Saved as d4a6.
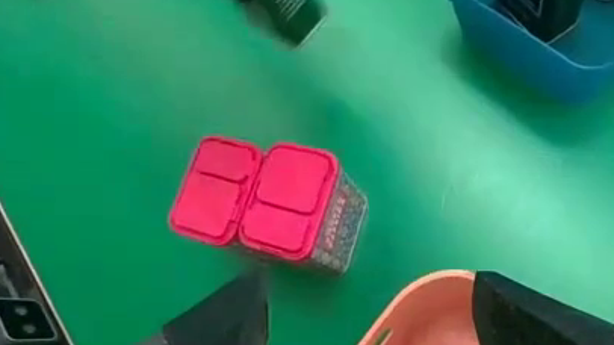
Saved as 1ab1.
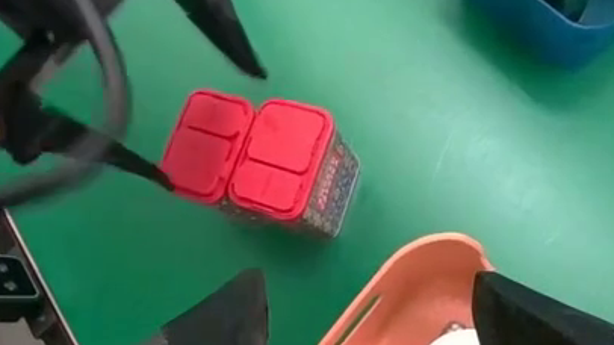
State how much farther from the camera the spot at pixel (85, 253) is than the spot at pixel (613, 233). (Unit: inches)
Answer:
4.4 inches.
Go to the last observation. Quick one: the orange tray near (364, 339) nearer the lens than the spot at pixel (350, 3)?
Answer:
Yes
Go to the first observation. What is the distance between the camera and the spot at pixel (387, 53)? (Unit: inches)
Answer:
Around 15.3 inches.
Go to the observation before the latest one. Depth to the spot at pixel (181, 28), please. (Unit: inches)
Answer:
Estimated at 18.6 inches.
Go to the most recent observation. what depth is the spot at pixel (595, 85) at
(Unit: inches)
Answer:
That's 12.3 inches.
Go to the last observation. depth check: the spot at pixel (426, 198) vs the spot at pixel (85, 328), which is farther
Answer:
The spot at pixel (85, 328) is further away.
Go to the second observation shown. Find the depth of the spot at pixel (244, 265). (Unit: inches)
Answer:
I'd say 13.9 inches.
